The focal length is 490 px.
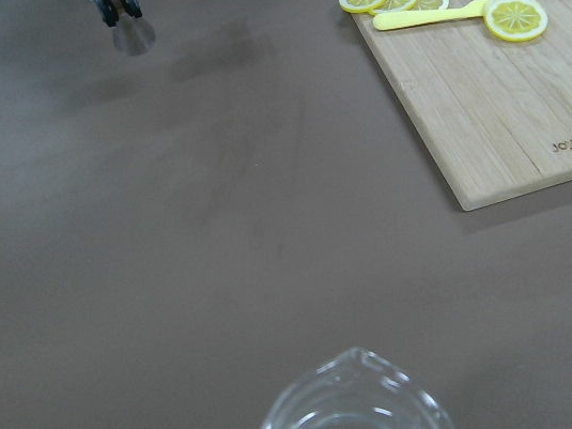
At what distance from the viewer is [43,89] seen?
58.4cm

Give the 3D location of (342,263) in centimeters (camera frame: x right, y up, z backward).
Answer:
(4.4, -3.8, -38.6)

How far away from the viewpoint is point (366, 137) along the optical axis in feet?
1.502

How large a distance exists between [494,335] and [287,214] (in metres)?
0.186

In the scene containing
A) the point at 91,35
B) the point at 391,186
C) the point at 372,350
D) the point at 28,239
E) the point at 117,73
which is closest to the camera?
the point at 372,350

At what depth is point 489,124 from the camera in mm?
419

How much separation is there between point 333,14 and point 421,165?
0.835ft

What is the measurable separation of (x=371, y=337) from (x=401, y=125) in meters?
0.209

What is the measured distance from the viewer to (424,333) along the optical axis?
34.4 centimetres

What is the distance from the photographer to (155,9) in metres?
0.648

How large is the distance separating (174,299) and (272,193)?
0.122 meters

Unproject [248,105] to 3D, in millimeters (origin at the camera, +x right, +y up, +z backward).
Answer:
(-39, 113, -510)

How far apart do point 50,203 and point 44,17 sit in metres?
0.349

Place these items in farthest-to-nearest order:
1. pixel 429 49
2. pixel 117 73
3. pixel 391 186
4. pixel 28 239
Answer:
pixel 117 73 → pixel 429 49 → pixel 28 239 → pixel 391 186

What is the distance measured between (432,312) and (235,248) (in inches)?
6.42

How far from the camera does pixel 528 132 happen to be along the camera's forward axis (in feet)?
1.334

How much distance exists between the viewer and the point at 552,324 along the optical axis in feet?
1.088

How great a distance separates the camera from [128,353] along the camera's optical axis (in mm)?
373

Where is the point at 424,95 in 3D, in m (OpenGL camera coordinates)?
(0.130, 0.111, -0.453)

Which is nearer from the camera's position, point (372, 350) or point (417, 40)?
point (372, 350)

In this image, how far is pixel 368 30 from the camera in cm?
52.4

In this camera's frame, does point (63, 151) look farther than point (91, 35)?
No

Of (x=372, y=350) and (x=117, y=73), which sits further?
(x=117, y=73)
